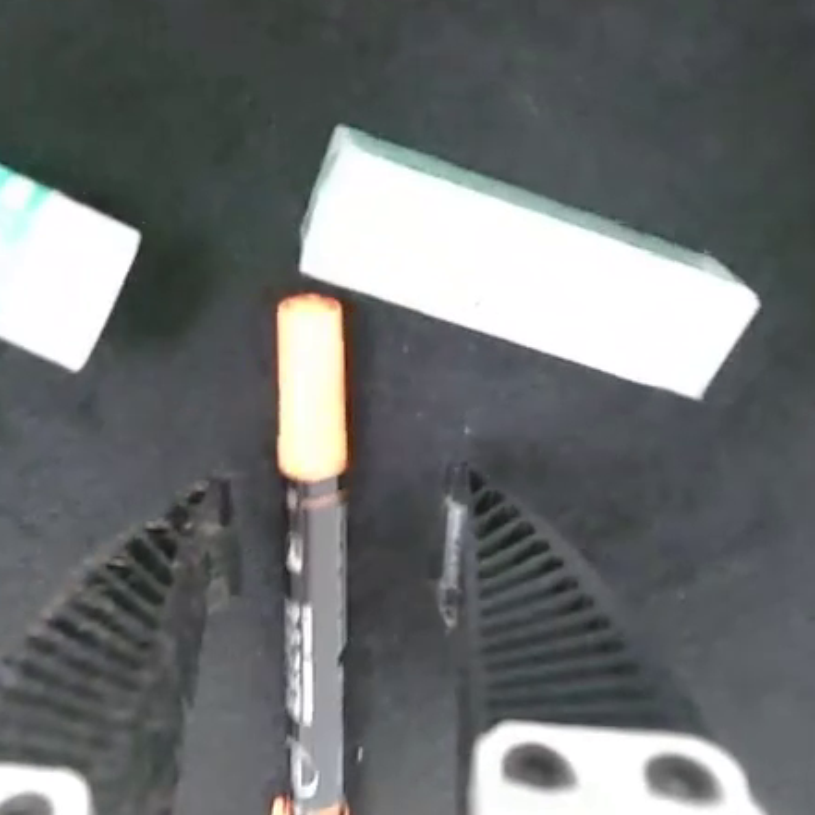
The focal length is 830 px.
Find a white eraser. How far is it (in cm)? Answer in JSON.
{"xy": [427, 235], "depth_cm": 10.6}
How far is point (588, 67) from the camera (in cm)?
11.2
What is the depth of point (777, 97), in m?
0.11
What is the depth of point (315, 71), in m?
0.11
